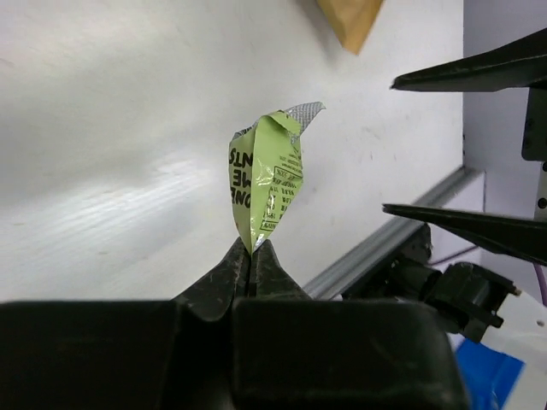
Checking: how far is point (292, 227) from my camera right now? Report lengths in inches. 14.4 inches
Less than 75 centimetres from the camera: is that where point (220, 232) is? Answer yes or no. yes
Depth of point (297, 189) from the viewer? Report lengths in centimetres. 13.2 centimetres
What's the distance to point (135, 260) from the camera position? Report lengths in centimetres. 27.1 centimetres
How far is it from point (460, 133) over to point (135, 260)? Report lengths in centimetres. 52.6 centimetres
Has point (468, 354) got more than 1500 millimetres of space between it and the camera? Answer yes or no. no
